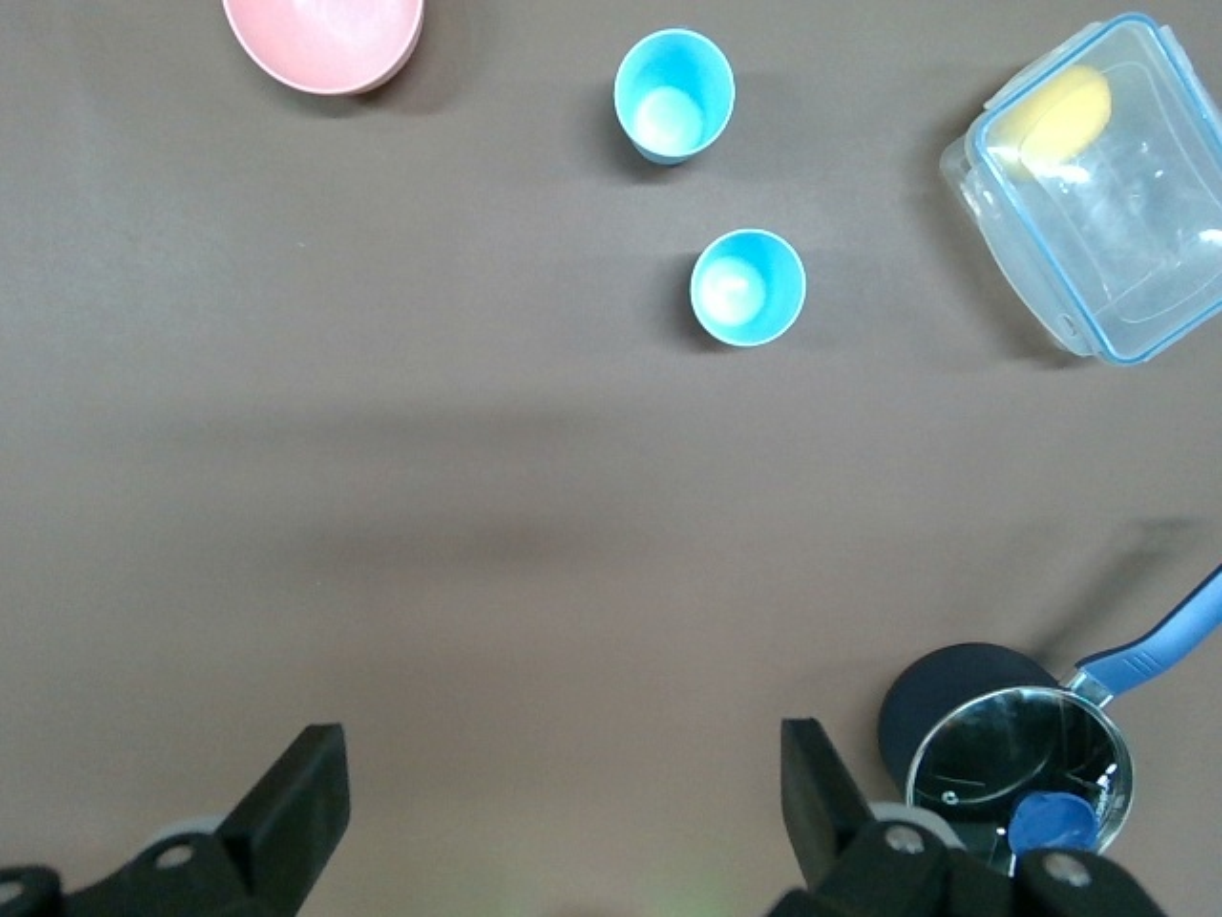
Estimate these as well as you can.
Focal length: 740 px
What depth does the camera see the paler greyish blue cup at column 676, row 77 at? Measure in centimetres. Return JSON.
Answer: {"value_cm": 52.5}
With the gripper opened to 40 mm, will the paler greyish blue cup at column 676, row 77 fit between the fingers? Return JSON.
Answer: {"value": false}
